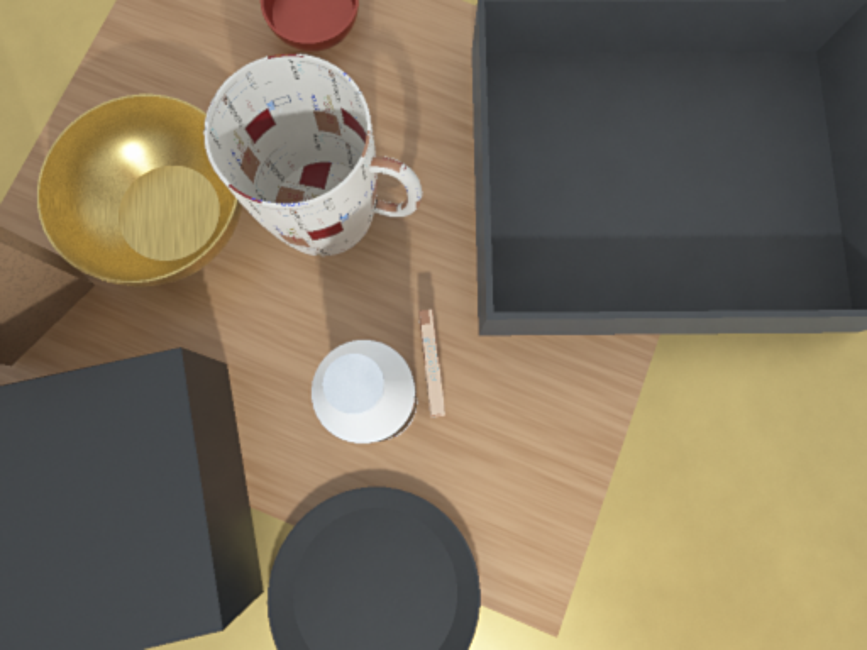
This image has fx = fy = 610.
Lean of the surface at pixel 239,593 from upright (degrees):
0 deg
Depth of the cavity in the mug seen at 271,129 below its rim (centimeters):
12.3cm
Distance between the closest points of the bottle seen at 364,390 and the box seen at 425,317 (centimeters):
0.8cm
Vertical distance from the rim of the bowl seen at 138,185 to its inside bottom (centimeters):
5.1cm
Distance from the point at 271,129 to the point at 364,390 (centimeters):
22.6cm
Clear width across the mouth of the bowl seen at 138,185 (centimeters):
13.7cm
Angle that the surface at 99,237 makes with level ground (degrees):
45 deg
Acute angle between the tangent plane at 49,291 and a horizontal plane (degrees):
90 deg
